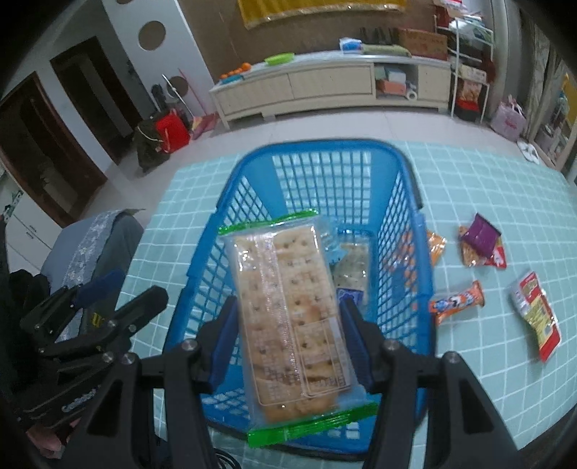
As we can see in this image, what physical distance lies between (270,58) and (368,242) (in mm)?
1441

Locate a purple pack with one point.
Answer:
(481, 237)

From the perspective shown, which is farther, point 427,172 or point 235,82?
point 235,82

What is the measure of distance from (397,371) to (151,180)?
6.068 feet

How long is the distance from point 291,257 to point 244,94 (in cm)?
151.2

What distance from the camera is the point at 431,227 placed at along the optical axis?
259mm

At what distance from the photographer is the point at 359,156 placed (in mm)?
218

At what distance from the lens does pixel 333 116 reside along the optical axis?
4.063 ft

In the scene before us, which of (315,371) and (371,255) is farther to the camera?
(371,255)

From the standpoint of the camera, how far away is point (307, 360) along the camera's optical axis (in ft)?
0.334

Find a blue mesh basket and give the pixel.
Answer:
(324, 152)

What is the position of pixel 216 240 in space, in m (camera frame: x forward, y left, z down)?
(0.189, 0.066, -0.005)

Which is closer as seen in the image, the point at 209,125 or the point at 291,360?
the point at 291,360

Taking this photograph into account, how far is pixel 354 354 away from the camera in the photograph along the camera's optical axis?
3.47 inches

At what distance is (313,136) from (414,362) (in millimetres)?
1284

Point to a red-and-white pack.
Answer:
(537, 319)

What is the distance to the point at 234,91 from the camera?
118.9 cm

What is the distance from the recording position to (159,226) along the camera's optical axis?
0.402 metres

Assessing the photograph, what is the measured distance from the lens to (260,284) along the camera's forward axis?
0.405 ft

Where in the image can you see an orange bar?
(456, 301)

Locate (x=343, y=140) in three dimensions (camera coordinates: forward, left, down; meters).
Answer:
(0.199, -0.052, -0.105)
